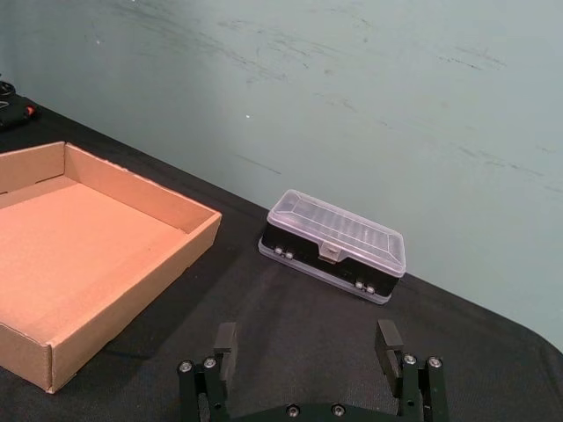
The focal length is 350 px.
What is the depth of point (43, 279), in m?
0.265
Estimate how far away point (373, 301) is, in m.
0.377
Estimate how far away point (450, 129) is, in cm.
60.7
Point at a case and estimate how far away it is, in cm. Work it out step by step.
Location: (335, 242)
Edge pixels: (267, 216), (404, 276)
Span in pixels = √((404 - 267)² + (276 - 216)²) = 150 px
Actual span ≈ 15.6 cm
Depth = focal length · actual span / span in pixels = 350 · 15.6 / 150 = 36.4 cm
